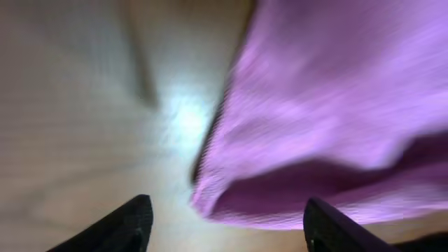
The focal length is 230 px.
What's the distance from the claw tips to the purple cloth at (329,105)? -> 85 mm.
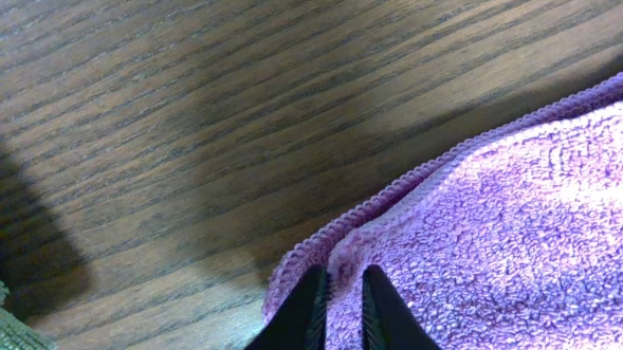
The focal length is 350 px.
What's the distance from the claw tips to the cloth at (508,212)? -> 60 mm.
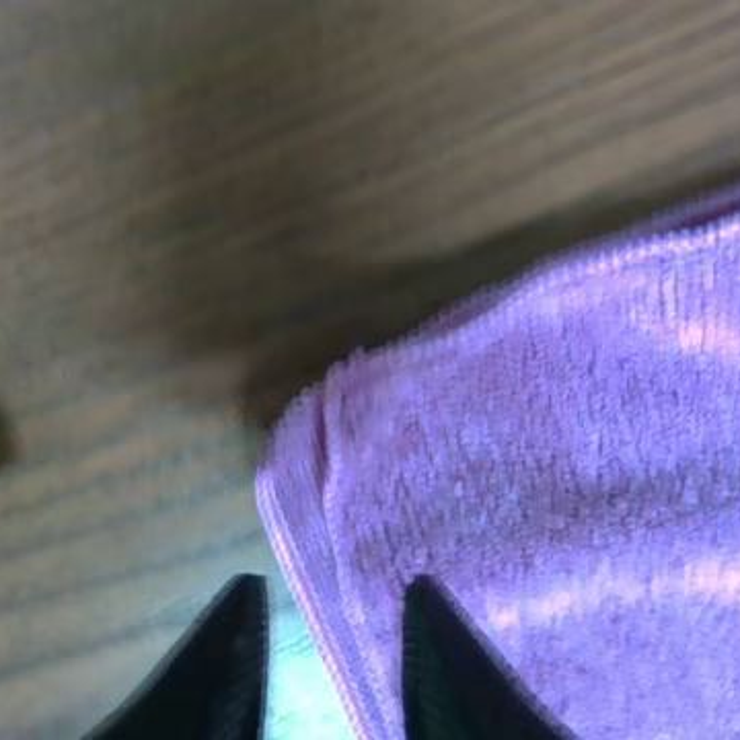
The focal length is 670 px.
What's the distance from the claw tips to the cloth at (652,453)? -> 99 mm.
